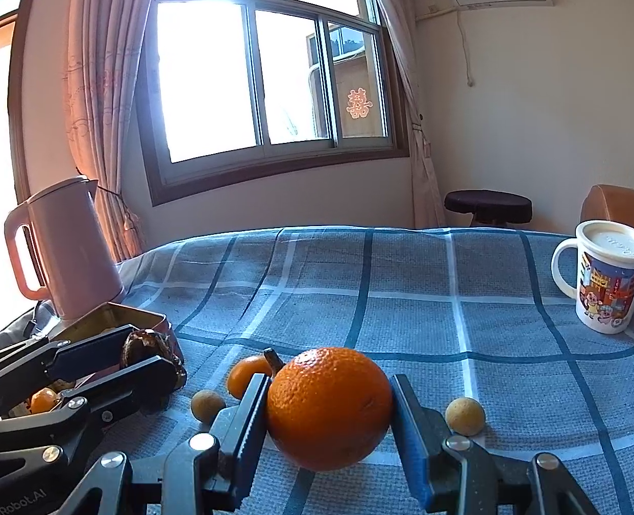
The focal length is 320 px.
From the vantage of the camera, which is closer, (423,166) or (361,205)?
(361,205)

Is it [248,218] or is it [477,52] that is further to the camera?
[477,52]

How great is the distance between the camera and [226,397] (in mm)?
222

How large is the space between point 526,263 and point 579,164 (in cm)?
206.7

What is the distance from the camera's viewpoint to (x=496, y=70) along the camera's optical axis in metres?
1.735

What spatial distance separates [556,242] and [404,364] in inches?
10.78

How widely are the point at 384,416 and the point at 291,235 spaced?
0.366 metres

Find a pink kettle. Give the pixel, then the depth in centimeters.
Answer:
(69,250), 37.9 centimeters

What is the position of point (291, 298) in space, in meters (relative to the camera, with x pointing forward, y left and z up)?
(0.363, 0.030, -0.047)

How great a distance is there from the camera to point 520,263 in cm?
32.0

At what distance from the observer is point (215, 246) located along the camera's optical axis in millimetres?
471

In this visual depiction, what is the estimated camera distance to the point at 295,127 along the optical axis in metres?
1.671

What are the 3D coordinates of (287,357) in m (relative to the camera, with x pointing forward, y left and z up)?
(0.271, 0.027, -0.089)

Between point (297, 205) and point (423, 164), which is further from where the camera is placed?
point (423, 164)

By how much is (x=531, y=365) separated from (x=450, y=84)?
8.201ft

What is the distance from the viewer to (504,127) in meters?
1.865

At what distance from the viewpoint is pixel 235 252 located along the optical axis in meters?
0.452

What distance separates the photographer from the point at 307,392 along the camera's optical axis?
9.1 centimetres

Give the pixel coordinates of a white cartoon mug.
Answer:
[607,276]
